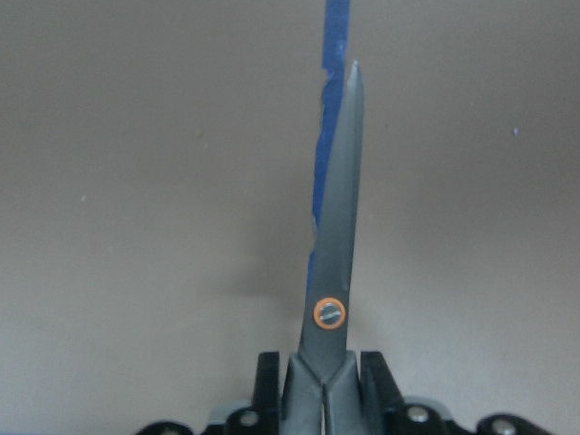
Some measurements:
The spot at x=524, y=52 is how far from the camera? Roughly is fine.
Answer: Roughly 7 inches.
Depth of the spot at x=182, y=23 from the viewer? Roughly is fine.
Answer: Roughly 7 inches.
I'm checking: the spot at x=203, y=329 further than 3.9 inches from the camera? Yes or no?
Answer: Yes.
Compute the depth of the spot at x=8, y=177 in camera coordinates. Roughly is fine.
Answer: 8 inches or so.
